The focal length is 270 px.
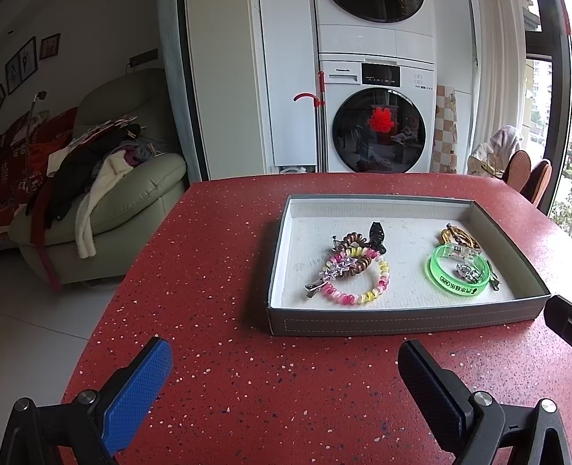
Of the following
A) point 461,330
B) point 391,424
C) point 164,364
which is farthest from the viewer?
point 461,330

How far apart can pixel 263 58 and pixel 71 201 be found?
108.0cm

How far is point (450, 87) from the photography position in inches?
44.37

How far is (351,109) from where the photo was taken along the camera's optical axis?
1.215 m

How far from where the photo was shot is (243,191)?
1.634 feet

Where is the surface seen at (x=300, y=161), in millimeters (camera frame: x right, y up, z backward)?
(77, 383, -1432)

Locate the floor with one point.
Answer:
[40,313]

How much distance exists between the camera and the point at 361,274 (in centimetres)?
27.2

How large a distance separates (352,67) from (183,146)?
2.885 feet

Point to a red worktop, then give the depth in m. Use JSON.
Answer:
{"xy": [237, 401], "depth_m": 0.168}

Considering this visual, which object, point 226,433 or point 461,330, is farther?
point 461,330

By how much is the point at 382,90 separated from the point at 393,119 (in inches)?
6.23

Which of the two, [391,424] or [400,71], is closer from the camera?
[391,424]

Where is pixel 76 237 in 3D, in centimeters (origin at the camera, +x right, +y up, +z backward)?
(-81.5, 0.5, -82.6)

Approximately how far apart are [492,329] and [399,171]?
129.4 cm

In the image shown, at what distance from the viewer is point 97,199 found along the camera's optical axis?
84.1 centimetres

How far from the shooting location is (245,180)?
55.1 centimetres

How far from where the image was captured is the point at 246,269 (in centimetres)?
30.2

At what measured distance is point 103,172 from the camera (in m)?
0.900

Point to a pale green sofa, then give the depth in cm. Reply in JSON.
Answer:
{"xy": [128, 190], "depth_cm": 85.4}
